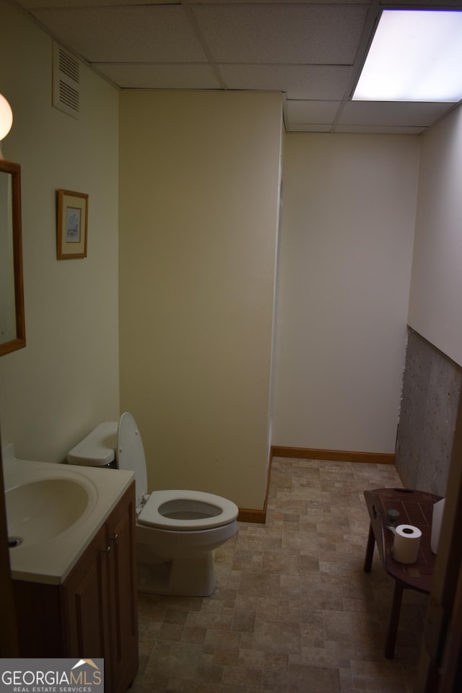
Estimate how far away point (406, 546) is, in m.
2.195
